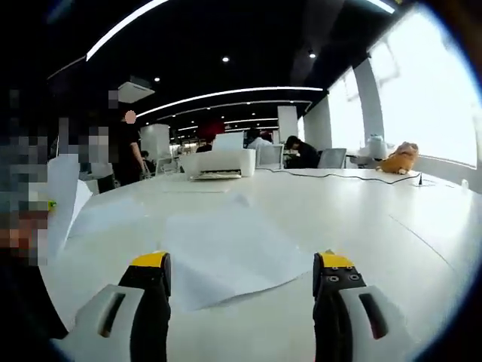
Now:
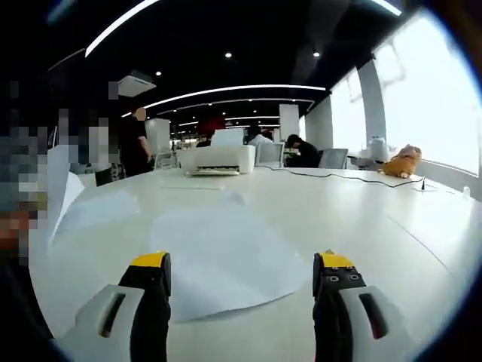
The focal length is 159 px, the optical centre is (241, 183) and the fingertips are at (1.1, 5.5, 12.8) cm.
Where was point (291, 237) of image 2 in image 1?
[293, 234]
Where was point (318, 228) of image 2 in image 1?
[319, 228]
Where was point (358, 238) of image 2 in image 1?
[358, 236]
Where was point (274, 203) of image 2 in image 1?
[276, 203]
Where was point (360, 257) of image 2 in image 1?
[360, 256]
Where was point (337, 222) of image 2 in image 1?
[336, 220]
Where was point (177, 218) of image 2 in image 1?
[185, 220]
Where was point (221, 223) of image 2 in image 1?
[227, 223]
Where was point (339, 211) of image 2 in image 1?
[339, 210]
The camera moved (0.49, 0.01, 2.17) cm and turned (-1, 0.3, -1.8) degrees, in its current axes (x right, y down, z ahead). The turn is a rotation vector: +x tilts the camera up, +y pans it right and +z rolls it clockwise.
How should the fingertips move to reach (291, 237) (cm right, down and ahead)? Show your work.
Match in image 1: (293, 234)
Lens distortion: small
Without the rotation = (293, 234) rotated by (1, -0.3, 1.8) degrees = (290, 232)
Parallax in y = 232 − 237 = -5 px, too small to triangulate
Depth ≈ 21.7 cm
Right of the camera ≈ 7.5 cm
Down from the camera ≈ 8.0 cm
Offset = (right, down, depth) − fingertips = (7.5, 8.0, 21.7) − (1.1, 5.5, 12.8) = (6.4, 2.5, 8.9) cm
Between the fingers? no
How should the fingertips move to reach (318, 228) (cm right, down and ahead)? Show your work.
Match in image 1: (319, 228)
Lens distortion: too large to triangulate
Depth ≈ 23.5 cm
Right of the camera ≈ 12.9 cm
Down from the camera ≈ 7.6 cm
Offset = (right, down, depth) − fingertips = (12.9, 7.6, 23.5) − (1.1, 5.5, 12.8) = (11.8, 2.1, 10.7) cm
Between the fingers? no
